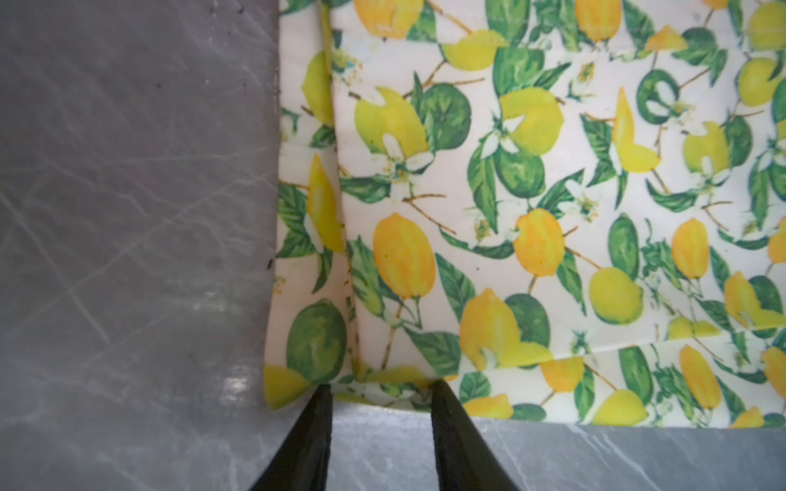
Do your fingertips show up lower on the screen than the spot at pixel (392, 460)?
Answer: No.
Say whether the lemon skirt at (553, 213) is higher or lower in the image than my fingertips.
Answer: In the image, the lemon skirt at (553, 213) appears higher than the fingertips.
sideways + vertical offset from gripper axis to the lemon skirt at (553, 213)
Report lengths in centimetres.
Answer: Roughly 6.5 centimeters to the right and 4.9 centimeters up.
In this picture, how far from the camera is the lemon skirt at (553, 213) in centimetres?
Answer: 10.6 centimeters, roughly.
